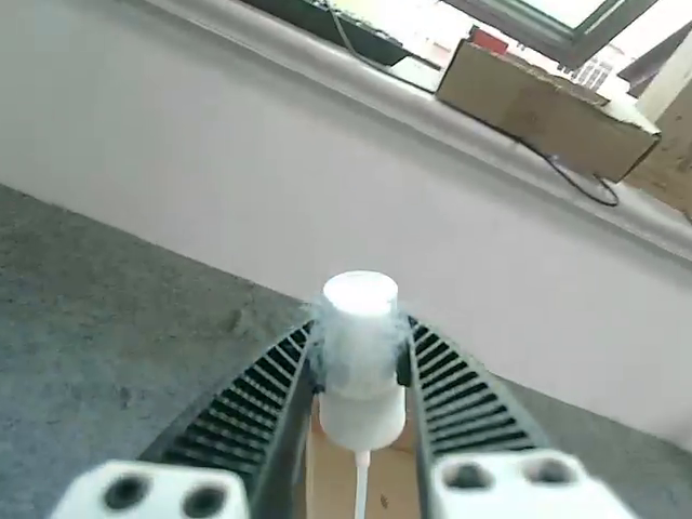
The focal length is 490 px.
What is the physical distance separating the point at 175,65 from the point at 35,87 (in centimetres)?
13.8

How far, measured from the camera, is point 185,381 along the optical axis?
426 mm

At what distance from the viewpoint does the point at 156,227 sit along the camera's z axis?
1.727 ft

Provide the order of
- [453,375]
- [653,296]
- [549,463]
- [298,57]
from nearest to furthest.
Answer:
[549,463]
[453,375]
[298,57]
[653,296]

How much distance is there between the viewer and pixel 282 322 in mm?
539

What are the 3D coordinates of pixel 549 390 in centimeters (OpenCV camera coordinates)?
(26.1, 16.9, 62.8)

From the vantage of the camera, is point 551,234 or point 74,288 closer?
point 74,288

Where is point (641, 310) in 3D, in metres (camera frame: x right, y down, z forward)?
(0.345, 0.061, 0.571)

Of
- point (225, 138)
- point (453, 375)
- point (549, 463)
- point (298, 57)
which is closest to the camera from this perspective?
point (549, 463)

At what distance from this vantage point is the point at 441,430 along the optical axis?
8.6 centimetres

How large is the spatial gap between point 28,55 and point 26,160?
0.103 meters

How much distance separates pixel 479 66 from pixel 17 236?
47.1 centimetres

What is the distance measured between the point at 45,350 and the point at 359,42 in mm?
391

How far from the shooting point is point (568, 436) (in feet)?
1.908

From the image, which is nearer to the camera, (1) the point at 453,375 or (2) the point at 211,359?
(1) the point at 453,375

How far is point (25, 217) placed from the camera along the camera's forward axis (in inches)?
20.01

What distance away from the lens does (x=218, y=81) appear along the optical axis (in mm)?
460

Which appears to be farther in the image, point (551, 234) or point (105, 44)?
point (551, 234)

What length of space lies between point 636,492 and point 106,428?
552mm

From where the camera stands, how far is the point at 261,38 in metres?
0.430

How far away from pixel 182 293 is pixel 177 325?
0.158 feet

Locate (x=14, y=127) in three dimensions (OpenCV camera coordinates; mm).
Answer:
(-324, -129, 479)

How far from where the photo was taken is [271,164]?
49.5 centimetres
